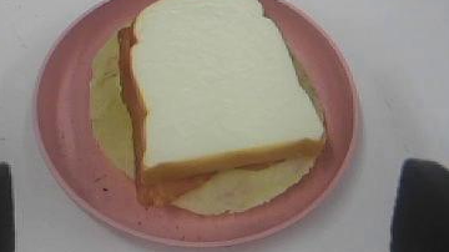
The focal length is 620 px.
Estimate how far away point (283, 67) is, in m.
0.384
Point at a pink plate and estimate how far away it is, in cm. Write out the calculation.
Pixel: (95, 184)
Endpoints: (36, 113), (358, 113)
Size in the image = 358 - 36 = 322 px
Real size: about 20.3 cm
Distance = focal length * real size / size in the image = 620 * 20.3 / 322 = 39.1 cm
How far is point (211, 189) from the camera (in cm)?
35.9
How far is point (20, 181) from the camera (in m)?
0.388
